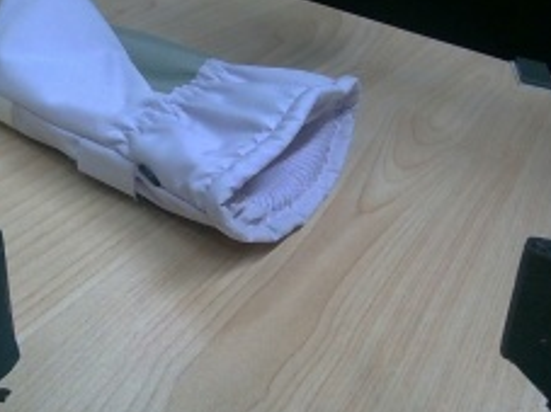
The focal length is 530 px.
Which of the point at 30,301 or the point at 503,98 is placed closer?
the point at 30,301

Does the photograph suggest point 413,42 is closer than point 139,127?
No

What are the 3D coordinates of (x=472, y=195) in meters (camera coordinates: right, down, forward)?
(0.087, -0.004, 0.250)

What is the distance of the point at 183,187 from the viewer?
17.1 cm

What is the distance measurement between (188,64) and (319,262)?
116mm

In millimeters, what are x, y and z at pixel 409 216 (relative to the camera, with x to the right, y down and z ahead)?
(55, 5, 227)

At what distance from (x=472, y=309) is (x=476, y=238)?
0.043m

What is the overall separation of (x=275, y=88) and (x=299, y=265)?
0.064 meters

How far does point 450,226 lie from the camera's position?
0.745ft

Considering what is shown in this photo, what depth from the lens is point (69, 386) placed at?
132mm

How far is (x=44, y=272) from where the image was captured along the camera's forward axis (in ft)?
0.534

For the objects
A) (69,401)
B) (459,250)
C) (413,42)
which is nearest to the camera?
(69,401)

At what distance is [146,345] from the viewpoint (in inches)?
5.83

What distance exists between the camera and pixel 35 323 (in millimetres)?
146

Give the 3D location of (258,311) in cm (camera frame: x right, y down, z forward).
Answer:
(-0.6, 3.4, 16.8)

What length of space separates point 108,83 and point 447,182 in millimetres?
157

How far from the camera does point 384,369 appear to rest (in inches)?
6.26

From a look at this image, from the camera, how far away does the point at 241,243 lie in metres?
0.194

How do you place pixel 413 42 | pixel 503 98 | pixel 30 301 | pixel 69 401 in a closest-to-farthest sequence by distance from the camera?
pixel 69 401
pixel 30 301
pixel 503 98
pixel 413 42

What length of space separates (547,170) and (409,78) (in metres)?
0.105

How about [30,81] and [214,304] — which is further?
[30,81]

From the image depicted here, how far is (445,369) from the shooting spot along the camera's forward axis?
164 millimetres

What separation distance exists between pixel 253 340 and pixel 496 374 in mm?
74
